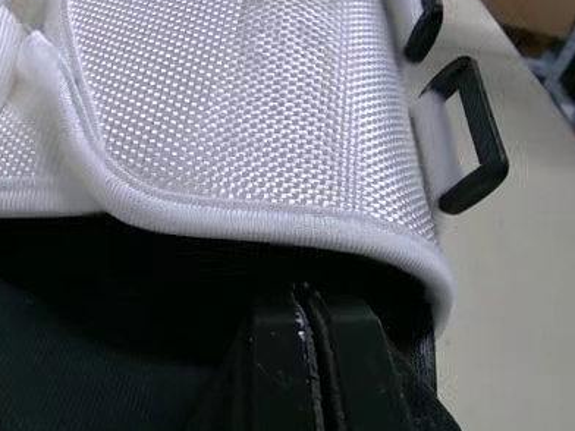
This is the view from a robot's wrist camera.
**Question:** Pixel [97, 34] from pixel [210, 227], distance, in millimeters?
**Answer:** 54 millimeters

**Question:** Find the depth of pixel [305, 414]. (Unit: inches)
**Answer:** 2.4 inches

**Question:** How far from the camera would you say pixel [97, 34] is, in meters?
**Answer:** 0.113 meters

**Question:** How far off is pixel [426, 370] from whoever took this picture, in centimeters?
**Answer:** 9.4 centimeters

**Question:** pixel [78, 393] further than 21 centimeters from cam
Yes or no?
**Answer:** No

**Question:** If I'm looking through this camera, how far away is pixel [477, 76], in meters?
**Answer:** 0.125 meters

